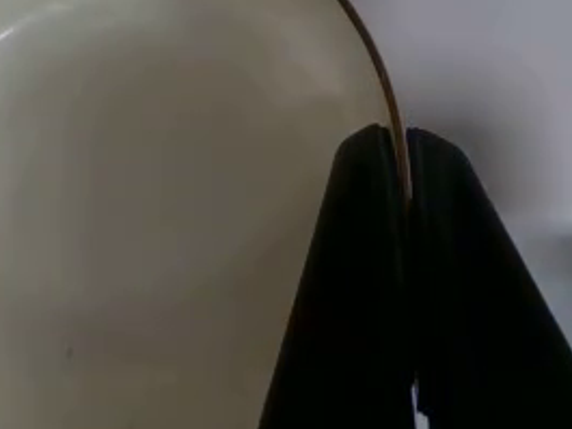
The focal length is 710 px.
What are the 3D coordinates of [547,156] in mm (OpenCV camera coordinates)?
(69, -16, 181)

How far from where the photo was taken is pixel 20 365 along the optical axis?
0.553 feet

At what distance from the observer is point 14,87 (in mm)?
174

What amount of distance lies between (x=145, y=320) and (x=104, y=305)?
1.1 centimetres

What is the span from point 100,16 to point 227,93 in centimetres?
3.7

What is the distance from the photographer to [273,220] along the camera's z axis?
157 mm

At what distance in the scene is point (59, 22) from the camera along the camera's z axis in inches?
6.71

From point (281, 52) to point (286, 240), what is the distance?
4.1cm

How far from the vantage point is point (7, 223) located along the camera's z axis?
17.4 centimetres

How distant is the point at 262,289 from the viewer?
15.8 centimetres

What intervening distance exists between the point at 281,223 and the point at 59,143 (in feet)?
0.19

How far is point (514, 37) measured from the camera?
187 mm

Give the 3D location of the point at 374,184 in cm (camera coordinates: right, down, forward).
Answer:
(1.4, -0.5, 10.6)

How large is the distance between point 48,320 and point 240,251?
1.93 inches

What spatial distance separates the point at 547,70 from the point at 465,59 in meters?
0.02

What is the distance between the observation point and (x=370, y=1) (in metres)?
0.20

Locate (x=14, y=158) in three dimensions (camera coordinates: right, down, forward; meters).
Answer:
(-0.065, -0.014, 0.175)

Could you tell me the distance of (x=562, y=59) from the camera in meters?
0.18
